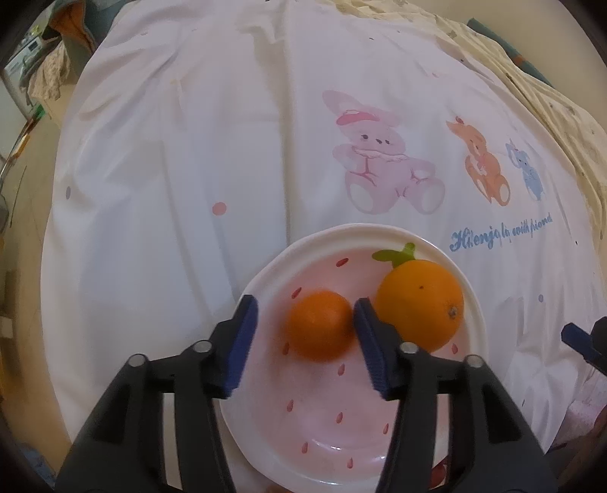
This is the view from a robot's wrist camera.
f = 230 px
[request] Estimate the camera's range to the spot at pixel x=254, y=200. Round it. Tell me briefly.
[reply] Close to 16 centimetres.
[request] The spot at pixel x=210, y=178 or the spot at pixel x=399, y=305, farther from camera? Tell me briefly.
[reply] The spot at pixel x=210, y=178 lies farther out.
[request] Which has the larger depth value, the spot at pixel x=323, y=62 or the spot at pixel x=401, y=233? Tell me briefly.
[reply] The spot at pixel x=323, y=62 is further away.
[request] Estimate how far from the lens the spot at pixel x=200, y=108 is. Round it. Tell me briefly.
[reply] 17 centimetres from the camera.
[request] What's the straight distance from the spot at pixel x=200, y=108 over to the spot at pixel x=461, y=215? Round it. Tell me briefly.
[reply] Approximately 27 centimetres.
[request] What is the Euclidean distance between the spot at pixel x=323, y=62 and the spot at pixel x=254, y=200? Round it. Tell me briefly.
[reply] Around 23 centimetres, point to point.
